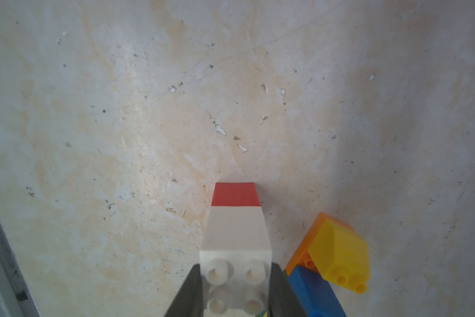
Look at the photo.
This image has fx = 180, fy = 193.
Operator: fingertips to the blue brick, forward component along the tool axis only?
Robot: 24 mm
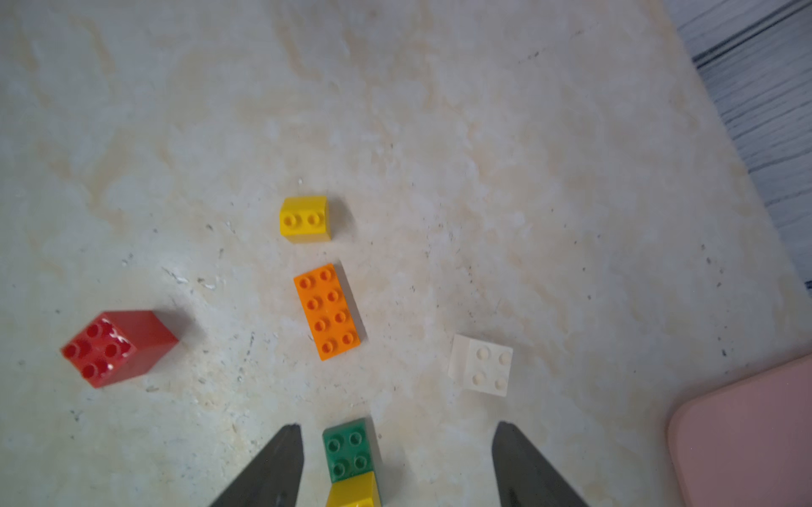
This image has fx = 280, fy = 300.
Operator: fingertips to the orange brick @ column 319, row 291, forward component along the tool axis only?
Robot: 122 mm
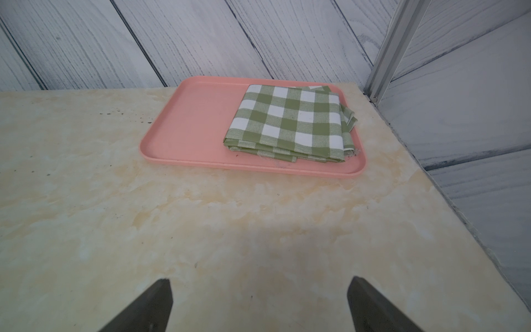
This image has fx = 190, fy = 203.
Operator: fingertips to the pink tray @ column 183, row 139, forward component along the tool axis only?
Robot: 189 mm
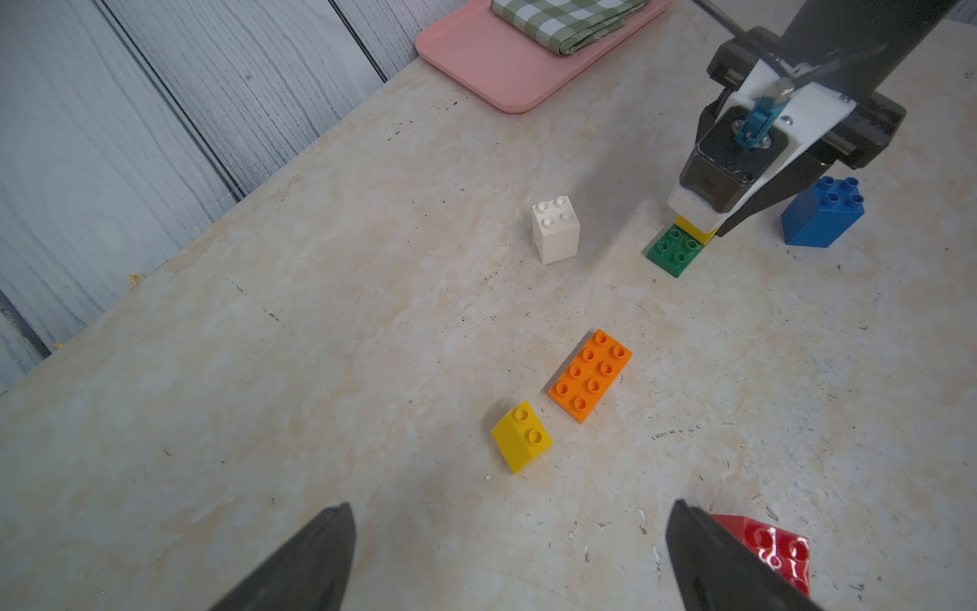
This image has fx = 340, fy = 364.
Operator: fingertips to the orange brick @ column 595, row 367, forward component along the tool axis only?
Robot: 145 mm
